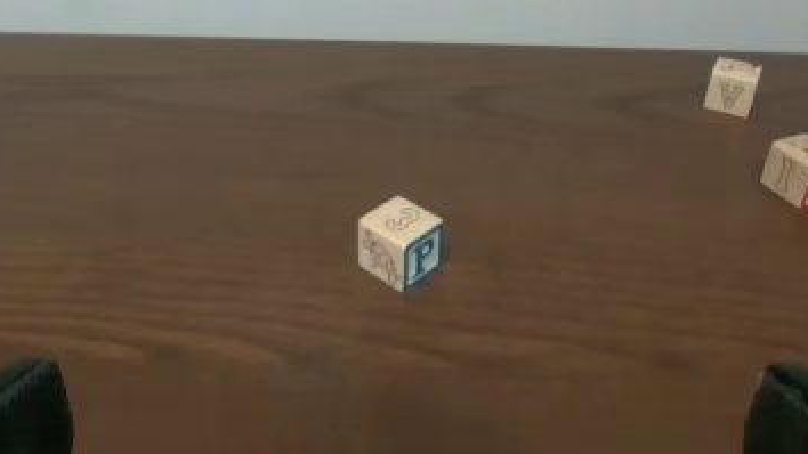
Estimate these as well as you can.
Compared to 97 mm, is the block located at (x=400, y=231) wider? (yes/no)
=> No
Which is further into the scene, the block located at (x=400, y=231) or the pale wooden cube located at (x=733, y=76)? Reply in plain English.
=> The pale wooden cube lies farther out.
